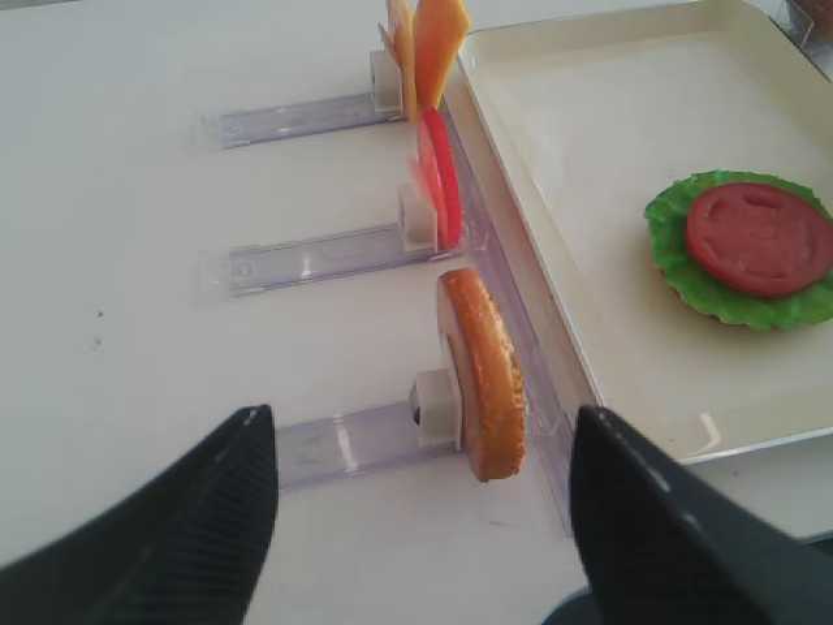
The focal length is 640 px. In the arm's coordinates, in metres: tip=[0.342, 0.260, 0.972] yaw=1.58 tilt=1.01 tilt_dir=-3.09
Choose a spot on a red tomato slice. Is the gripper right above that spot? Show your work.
Red tomato slice: pixel (435, 146)
Spot straight below the gripper: (448, 618)
Offset right in the image: about 0.003 m
Offset up in the image: about 0.215 m
Image right, in the arm's axes = (cos(yaw), sin(yaw)) = (cos(1.58), sin(1.58)) = (-0.009, 1.000)
Image up, in the arm's axes = (-sin(yaw), cos(yaw)) = (-1.000, -0.009)
Move = offset right * image right + offset up * image up = 0.003 * (-0.009, 1.000) + 0.215 * (-1.000, -0.009) = (-0.215, 0.001) m
Goal = tip + move = (0.342, 0.260) + (-0.215, 0.001) = (0.127, 0.261) m
Distance to move = sqrt((-0.215)^2 + 0.001^2) = 0.215 m
Lined up (within 0.02 m)? 0.215 >= 0.02, so no
